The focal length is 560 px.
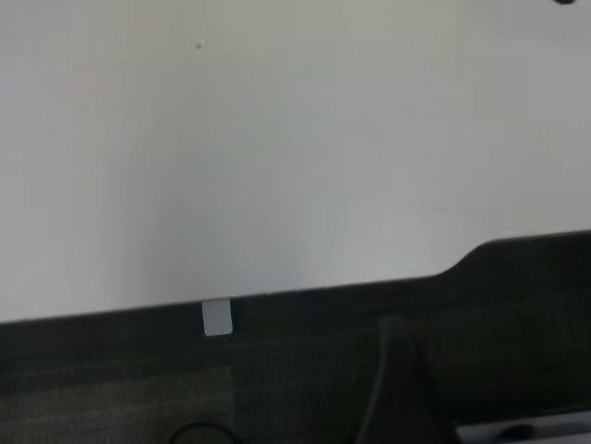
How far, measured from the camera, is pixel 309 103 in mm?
514

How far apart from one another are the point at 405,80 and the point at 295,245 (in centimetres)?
18.5

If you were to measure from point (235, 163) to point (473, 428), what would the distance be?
0.96 metres

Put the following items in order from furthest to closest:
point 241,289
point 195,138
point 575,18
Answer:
point 575,18, point 195,138, point 241,289

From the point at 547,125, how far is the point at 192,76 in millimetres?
323

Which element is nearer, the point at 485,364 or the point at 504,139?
the point at 504,139

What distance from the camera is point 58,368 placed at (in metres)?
1.29

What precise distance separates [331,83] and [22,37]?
28.7cm

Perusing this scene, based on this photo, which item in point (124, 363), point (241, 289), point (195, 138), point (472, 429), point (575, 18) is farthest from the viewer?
point (124, 363)

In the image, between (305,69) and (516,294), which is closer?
(305,69)

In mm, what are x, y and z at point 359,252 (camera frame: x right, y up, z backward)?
(49, -21, -482)

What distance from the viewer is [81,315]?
1.565ft

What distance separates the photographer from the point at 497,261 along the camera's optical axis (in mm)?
1372

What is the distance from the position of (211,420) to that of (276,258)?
2.996ft

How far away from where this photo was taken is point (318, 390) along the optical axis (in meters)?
1.29

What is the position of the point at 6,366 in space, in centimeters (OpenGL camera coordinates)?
(-66.8, -31.3, -129.5)

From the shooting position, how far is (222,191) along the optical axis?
1.618 ft

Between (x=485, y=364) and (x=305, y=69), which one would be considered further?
(x=485, y=364)

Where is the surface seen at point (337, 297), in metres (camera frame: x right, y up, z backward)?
(0.085, -0.163, -1.340)

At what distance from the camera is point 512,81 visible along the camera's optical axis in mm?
522

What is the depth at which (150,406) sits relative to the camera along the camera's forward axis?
1280mm

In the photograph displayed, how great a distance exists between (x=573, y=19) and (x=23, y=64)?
511 millimetres

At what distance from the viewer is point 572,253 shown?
4.521 feet
